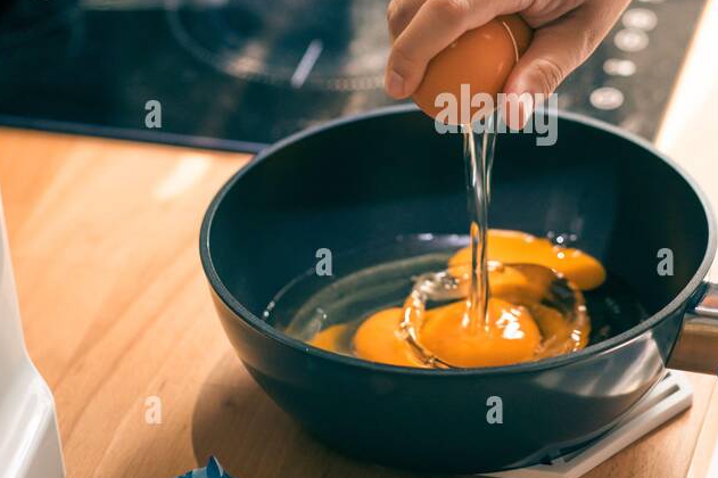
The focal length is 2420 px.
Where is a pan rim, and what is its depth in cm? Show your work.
Position in the image: (452, 371)
Edges: (199, 260), (709, 264)
Size in the image = sqrt((709 - 199)**2 + (264 - 260)**2) = 510 px
True size ~ 18.6 cm
Depth = focal length * true size / size in the image = 2420 * 18.6 / 510 = 88.3 cm
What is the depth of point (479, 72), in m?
0.905
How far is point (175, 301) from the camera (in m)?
1.017
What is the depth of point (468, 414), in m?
0.870
